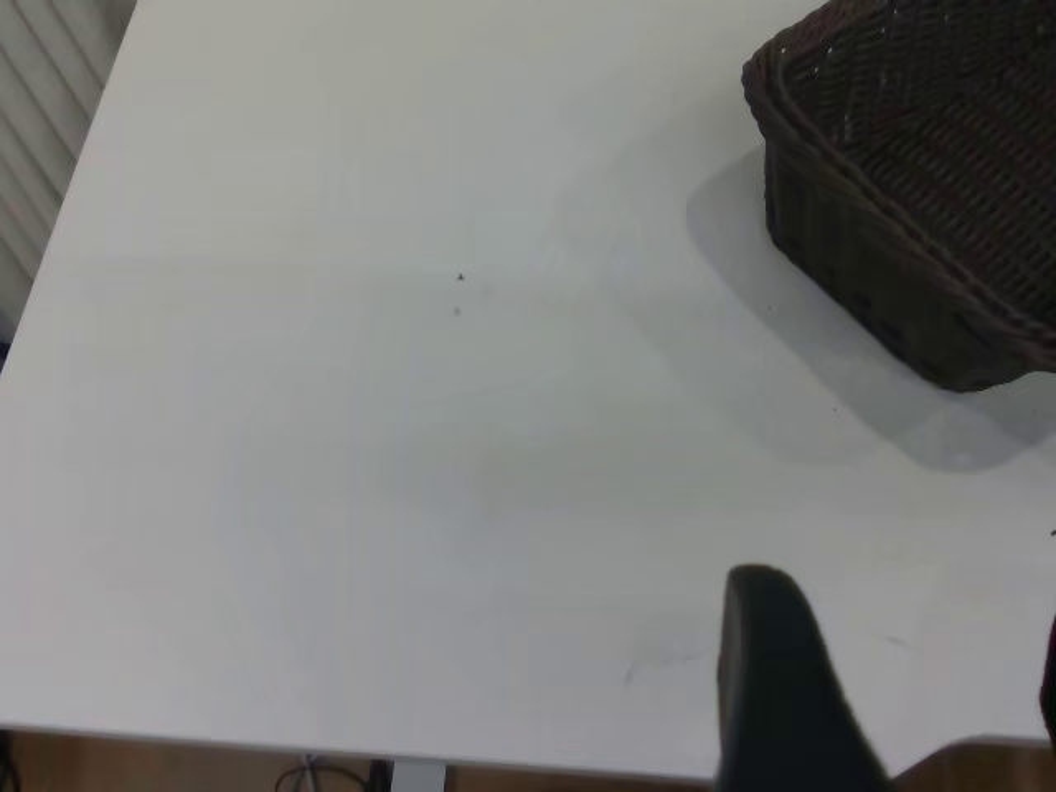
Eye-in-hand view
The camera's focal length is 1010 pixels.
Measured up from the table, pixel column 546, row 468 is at 0 cm.
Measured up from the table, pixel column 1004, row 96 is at 2 cm.
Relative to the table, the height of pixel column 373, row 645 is 0 cm.
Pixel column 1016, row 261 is 2 cm above the table.
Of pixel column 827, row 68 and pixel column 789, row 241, pixel column 827, row 68 is higher.
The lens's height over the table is 42 cm.
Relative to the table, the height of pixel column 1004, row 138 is 2 cm.
